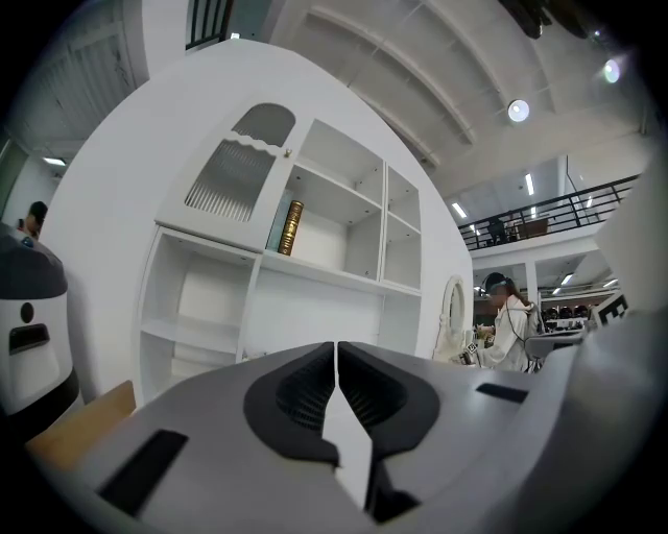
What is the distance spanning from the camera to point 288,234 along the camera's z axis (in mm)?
504

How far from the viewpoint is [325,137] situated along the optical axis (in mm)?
612

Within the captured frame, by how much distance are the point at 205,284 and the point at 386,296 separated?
2.873ft

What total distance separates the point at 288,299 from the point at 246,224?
370 mm

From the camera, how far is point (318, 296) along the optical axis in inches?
27.61

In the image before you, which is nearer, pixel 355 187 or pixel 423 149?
pixel 355 187

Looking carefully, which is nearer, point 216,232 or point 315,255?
point 216,232

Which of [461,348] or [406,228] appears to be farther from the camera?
[461,348]

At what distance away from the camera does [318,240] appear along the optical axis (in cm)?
73.4

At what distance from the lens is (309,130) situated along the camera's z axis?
581 mm

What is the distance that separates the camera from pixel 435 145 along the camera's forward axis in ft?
12.06

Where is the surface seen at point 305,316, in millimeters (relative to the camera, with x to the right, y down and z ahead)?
(-130, 213, 660)

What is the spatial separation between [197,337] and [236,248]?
254 millimetres

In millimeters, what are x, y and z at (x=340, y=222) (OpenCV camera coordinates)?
(27, -230, 786)

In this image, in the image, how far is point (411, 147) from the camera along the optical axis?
386.3cm

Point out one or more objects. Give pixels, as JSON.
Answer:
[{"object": "person", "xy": [510, 328]}, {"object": "mirror", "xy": [455, 312]}]

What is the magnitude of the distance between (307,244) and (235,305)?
39.1cm

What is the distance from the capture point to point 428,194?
1.44m
